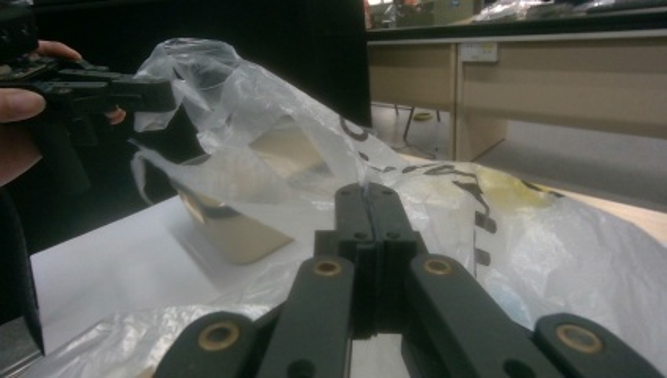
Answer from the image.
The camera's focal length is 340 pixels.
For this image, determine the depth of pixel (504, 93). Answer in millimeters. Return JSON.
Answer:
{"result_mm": 1560}
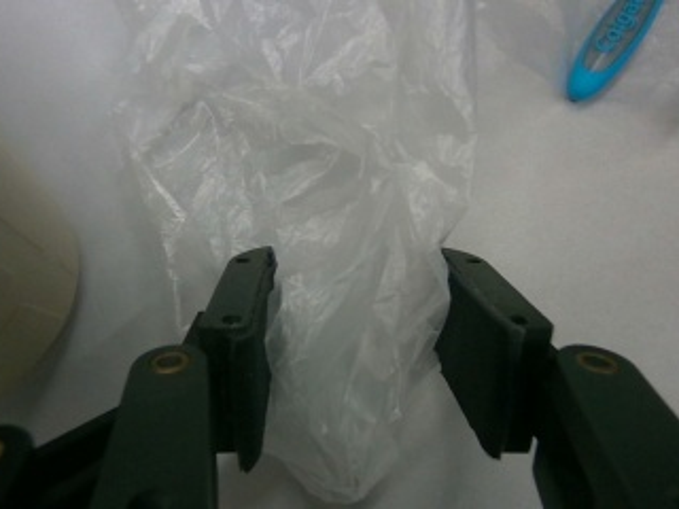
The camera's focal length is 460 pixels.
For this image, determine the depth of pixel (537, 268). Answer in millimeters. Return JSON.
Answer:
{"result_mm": 121}
